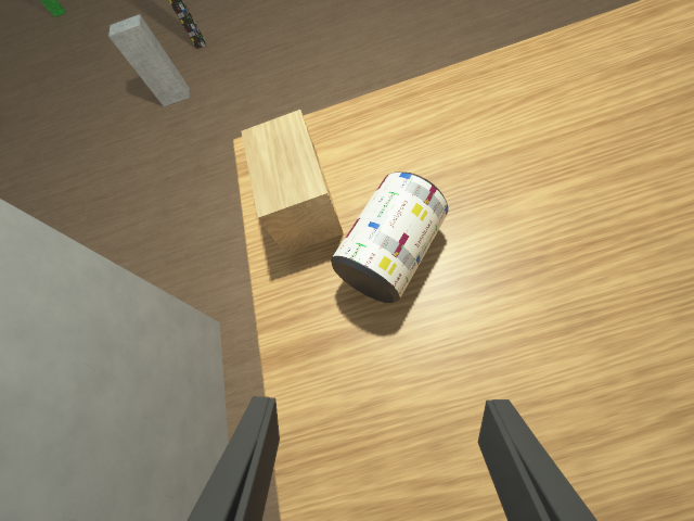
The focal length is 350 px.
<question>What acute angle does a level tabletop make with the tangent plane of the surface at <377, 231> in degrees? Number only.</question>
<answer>0</answer>
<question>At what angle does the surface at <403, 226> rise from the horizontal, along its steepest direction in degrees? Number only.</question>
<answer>27</answer>
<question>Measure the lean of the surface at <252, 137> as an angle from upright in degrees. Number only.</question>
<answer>90</answer>
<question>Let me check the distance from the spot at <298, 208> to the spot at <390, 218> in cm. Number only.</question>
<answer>9.2</answer>
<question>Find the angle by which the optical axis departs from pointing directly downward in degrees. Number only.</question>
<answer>29</answer>
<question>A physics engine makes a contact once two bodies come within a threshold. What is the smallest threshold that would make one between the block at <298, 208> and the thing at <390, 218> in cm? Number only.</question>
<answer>2.6</answer>
